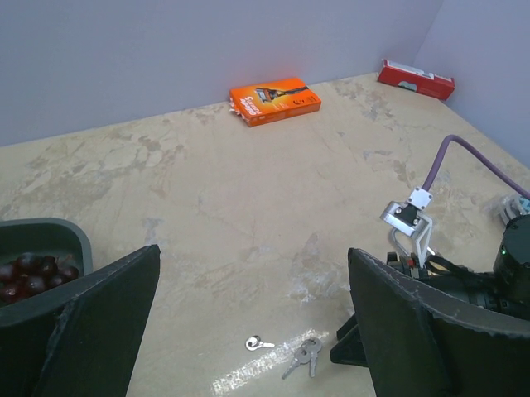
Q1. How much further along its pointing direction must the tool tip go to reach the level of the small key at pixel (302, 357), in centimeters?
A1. about 3.7 centimeters

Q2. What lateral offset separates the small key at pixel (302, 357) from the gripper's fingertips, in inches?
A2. 1.9 inches right

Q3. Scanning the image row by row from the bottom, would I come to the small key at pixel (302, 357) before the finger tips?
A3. yes

